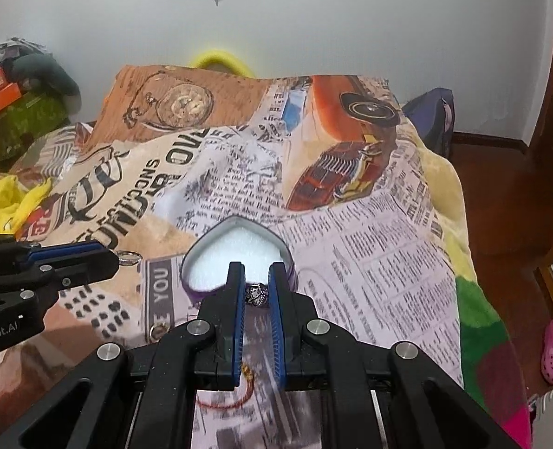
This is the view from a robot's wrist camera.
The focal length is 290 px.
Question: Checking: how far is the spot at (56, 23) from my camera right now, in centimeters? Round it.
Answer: 96

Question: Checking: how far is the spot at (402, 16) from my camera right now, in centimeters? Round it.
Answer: 102

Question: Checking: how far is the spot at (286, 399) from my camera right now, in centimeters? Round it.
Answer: 18

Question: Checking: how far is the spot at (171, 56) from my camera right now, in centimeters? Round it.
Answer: 121

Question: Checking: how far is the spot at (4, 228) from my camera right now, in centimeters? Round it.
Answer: 41

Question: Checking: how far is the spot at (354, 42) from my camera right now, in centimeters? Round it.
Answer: 115

